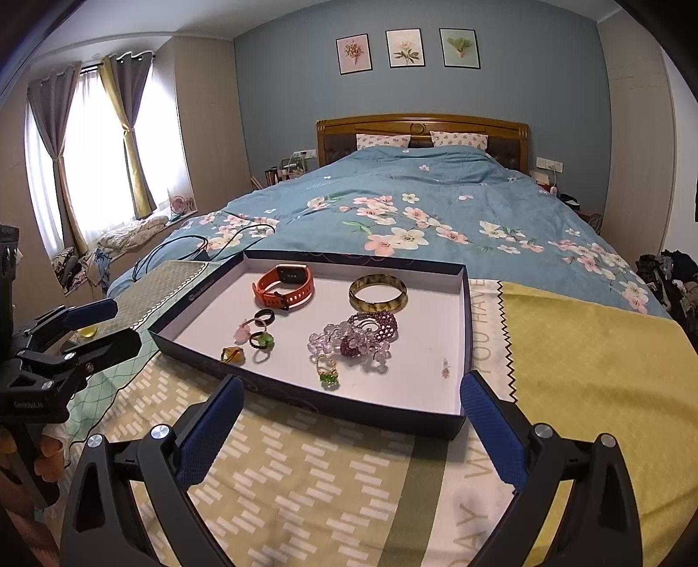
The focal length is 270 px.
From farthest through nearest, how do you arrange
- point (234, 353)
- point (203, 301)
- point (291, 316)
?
point (203, 301), point (291, 316), point (234, 353)

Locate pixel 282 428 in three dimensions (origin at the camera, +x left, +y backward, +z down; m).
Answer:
(0.048, -0.171, 0.090)

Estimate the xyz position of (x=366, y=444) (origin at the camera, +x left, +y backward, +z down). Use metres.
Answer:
(-0.011, -0.158, 0.093)

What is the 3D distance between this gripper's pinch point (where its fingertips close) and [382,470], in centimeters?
7.1

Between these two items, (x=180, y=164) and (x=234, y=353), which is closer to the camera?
(x=234, y=353)

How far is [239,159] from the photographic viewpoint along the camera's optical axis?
8.007 ft

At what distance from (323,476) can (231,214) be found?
45.16 inches

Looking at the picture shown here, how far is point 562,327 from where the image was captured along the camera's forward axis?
21.4 cm

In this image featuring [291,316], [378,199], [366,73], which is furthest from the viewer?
[366,73]

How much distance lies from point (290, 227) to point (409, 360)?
0.526 meters

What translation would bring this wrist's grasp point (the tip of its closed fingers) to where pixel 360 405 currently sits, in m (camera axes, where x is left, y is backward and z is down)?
(-0.005, -0.024, 0.026)

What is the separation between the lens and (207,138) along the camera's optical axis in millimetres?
1966

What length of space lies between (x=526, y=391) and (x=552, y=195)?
1.365m

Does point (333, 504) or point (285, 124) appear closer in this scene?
point (333, 504)

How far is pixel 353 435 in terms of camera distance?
164 mm

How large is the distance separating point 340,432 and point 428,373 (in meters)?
0.082

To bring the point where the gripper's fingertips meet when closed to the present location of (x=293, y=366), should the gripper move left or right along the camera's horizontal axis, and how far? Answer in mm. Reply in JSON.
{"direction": "left", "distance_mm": 49}

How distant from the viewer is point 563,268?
467 millimetres

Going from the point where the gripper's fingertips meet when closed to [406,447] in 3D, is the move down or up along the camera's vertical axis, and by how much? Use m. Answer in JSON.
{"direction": "down", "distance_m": 0.057}

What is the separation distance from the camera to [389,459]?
0.481ft

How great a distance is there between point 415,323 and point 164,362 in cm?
26.3

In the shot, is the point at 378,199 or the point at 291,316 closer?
the point at 291,316

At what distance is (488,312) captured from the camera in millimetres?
252

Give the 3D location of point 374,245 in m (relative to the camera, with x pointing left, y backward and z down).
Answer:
(-0.048, -0.532, -0.114)

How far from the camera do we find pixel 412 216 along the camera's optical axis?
729 millimetres

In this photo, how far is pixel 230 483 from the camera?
0.438 feet

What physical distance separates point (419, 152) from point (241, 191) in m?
1.950
